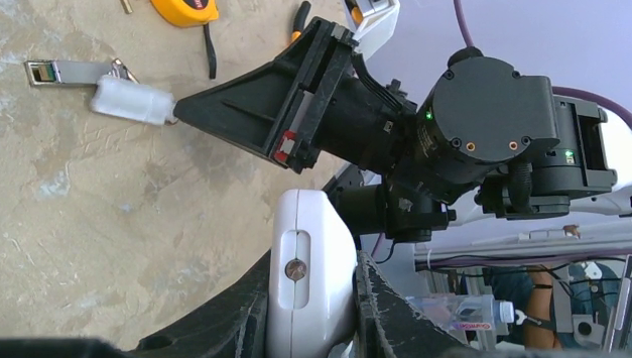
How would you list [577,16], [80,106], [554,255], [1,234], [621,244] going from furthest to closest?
[554,255]
[621,244]
[577,16]
[80,106]
[1,234]

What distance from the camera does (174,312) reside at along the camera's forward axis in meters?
0.315

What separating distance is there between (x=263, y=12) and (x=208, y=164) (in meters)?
0.204

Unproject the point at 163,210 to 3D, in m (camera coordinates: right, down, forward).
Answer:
(-0.109, 0.023, 0.319)

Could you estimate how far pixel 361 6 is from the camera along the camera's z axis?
0.306m

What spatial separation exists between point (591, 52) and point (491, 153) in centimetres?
56.3

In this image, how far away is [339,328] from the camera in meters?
0.098

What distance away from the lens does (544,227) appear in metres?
0.775

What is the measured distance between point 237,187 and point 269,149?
12.5 cm

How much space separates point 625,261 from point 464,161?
62.0 cm

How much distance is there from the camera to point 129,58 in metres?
0.309

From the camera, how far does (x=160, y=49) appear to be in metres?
0.336

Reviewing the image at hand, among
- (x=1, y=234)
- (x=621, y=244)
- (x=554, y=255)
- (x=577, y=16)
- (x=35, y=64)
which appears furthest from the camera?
(x=554, y=255)

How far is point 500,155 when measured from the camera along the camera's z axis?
0.207 metres

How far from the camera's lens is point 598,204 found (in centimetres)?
42.3

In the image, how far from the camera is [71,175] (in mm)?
261

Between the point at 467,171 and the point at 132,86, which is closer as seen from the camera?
the point at 467,171

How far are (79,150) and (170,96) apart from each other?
84 mm

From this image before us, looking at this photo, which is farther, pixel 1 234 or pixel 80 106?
pixel 80 106

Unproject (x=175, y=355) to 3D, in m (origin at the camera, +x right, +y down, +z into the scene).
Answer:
(-0.021, 0.026, 0.064)

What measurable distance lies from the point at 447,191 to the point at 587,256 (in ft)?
1.935

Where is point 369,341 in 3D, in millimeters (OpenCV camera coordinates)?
(10, 30, 79)

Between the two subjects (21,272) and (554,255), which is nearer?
(21,272)
